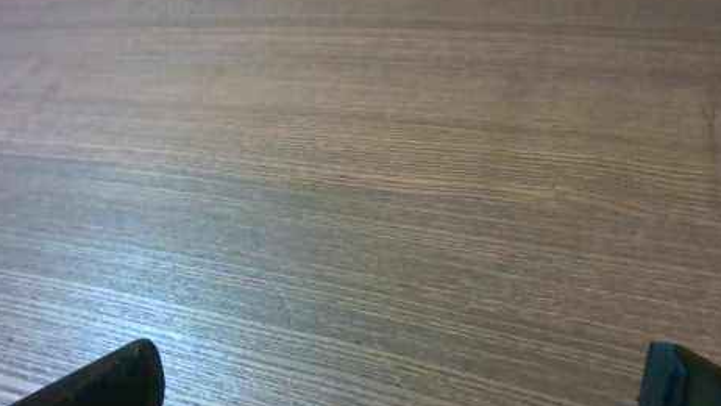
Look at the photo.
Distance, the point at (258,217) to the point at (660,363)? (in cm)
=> around 21.1 cm
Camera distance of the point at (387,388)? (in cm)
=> around 19.8 cm
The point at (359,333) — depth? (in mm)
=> around 215 mm
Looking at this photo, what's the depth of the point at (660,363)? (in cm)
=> around 8.9 cm
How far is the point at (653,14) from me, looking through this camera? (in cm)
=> around 31.7 cm
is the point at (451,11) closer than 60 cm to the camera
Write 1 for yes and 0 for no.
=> 1
